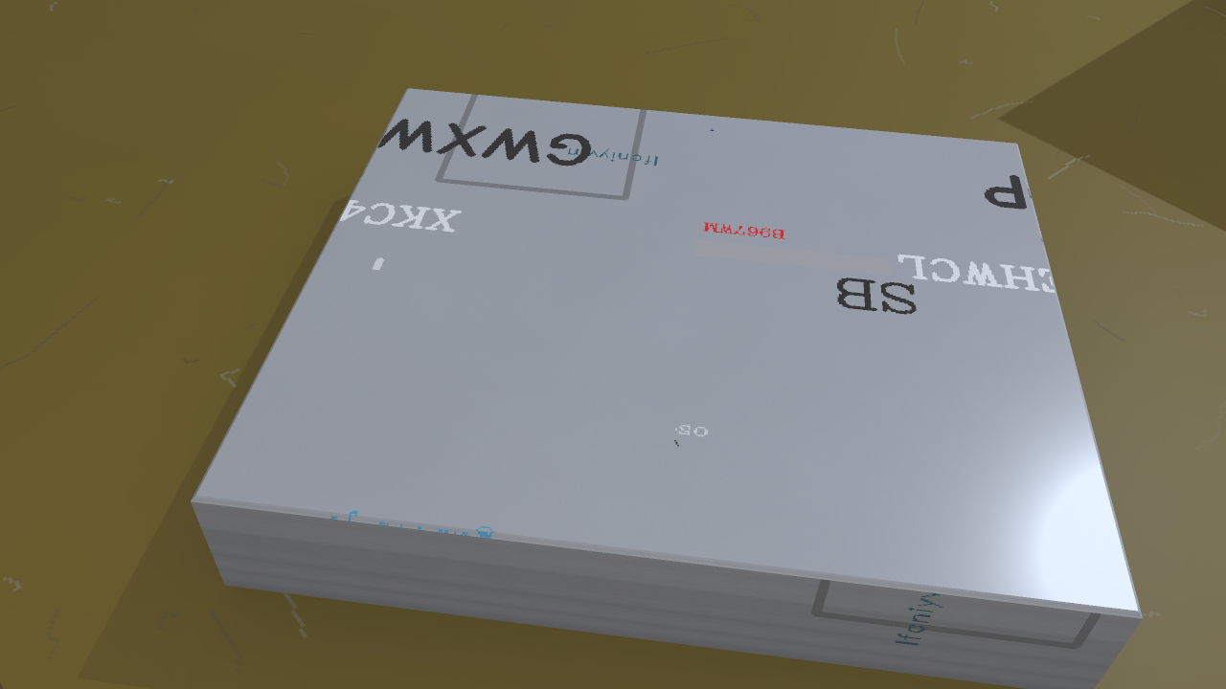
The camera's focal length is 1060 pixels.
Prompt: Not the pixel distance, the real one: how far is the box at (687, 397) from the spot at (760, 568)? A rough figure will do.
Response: 4 cm

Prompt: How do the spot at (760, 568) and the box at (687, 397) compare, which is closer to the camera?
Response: the spot at (760, 568)

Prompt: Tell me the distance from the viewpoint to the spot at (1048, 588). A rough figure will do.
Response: 17 cm

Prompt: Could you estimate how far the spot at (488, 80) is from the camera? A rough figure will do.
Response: 33 cm

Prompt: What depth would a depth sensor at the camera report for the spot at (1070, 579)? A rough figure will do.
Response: 17 cm

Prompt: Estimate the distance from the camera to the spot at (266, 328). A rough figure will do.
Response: 25 cm

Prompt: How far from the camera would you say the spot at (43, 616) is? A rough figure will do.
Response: 19 cm

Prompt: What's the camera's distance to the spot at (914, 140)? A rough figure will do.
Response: 26 cm

